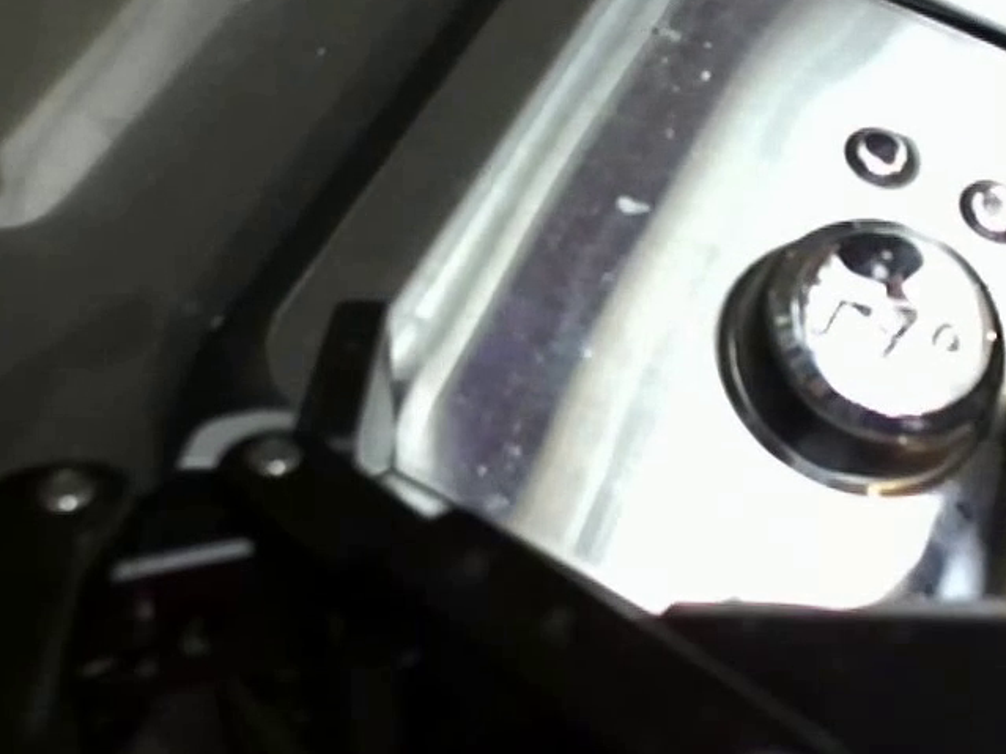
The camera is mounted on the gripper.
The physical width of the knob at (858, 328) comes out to 1.6 inches.
